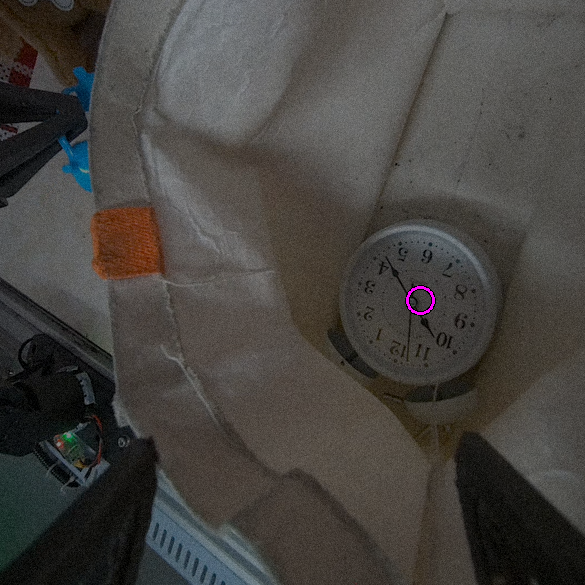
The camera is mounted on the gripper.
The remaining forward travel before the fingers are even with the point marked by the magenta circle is 15.2 cm.
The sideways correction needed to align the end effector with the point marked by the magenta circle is 8.2 cm right.
